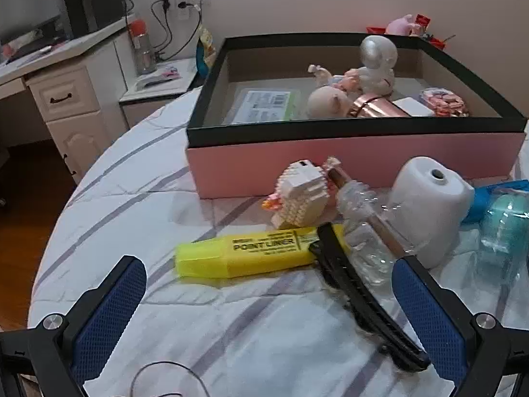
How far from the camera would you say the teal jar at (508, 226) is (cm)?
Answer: ~13 centimeters.
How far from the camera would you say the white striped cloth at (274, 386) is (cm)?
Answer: ~11 centimeters.
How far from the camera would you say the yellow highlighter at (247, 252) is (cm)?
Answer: ~16 centimeters.
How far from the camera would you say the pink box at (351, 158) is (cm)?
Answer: ~19 centimeters.
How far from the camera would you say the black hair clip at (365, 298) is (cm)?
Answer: ~13 centimeters.
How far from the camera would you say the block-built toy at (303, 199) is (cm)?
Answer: ~17 centimeters.
